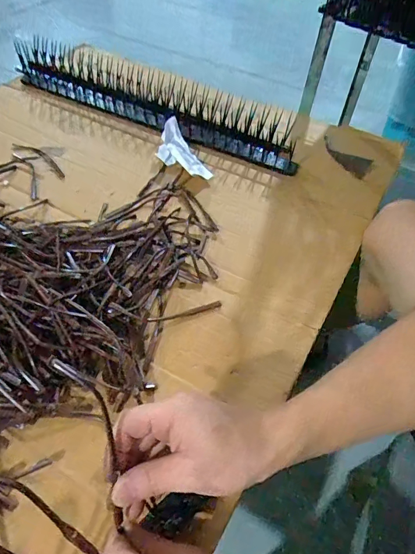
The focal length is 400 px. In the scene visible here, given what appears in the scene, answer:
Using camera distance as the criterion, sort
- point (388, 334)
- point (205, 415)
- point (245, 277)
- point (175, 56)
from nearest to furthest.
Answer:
point (205, 415) < point (388, 334) < point (245, 277) < point (175, 56)

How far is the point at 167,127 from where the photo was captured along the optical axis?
68.2 cm

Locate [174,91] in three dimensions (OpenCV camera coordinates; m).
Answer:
(-0.062, -0.347, 0.752)

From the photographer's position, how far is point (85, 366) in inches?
16.37

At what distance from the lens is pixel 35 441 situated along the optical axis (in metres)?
0.387

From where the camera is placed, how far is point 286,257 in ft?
1.908

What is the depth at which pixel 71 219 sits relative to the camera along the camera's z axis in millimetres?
580

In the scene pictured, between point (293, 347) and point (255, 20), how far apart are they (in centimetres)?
71.8

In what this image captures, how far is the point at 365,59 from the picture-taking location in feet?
5.347

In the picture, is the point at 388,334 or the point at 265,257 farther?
the point at 265,257

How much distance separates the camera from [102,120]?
29.90 inches

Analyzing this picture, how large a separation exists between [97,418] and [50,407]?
47mm

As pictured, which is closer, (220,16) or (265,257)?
(265,257)

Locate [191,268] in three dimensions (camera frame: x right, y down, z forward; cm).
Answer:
(-2.0, -1.1, 52.7)

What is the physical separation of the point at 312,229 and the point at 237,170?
168 millimetres

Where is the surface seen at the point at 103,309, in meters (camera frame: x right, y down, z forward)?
(-0.117, 0.037, 0.450)

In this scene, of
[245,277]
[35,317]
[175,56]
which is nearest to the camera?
[35,317]

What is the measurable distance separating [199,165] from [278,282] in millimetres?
258

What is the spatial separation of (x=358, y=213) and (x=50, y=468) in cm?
55.0

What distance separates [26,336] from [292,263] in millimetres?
357

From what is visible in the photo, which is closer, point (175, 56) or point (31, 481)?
point (31, 481)

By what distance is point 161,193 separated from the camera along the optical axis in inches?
24.45

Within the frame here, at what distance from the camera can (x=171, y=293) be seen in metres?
0.500
